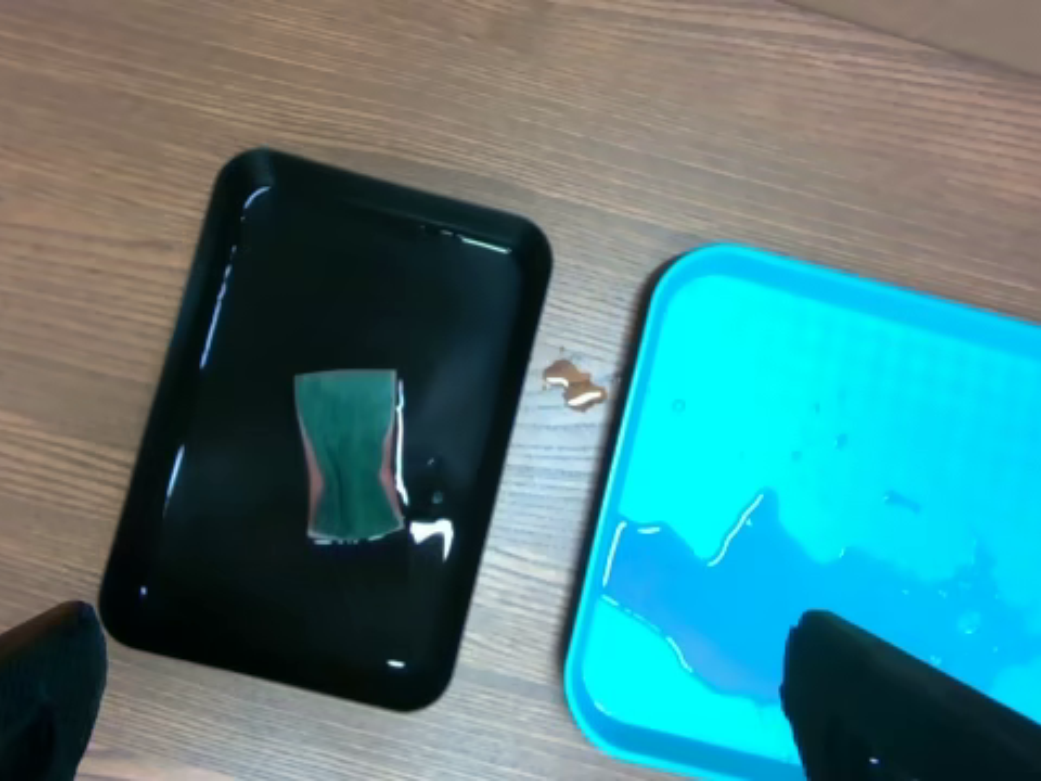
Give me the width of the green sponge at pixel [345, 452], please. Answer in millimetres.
Something like 51 mm.

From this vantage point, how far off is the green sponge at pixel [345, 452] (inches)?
About 15.2 in from the camera.

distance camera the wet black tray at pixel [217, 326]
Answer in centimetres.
It's about 40.8 cm away.

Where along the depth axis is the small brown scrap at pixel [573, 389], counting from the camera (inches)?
16.7 in, roughly.

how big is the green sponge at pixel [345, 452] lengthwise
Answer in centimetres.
Probably 9.4 cm.

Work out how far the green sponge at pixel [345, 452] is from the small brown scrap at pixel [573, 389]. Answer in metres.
Roughly 0.141 m.

